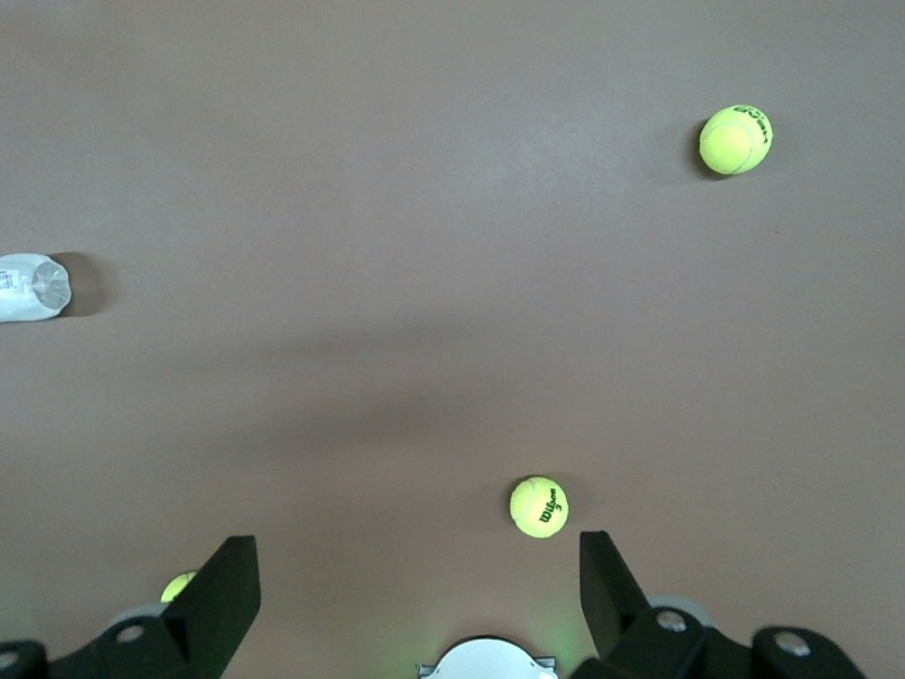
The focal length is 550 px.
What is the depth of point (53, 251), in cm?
64.0
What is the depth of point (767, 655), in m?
0.093
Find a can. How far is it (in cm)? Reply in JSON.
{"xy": [31, 287], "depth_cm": 59.3}
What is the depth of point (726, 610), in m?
0.705
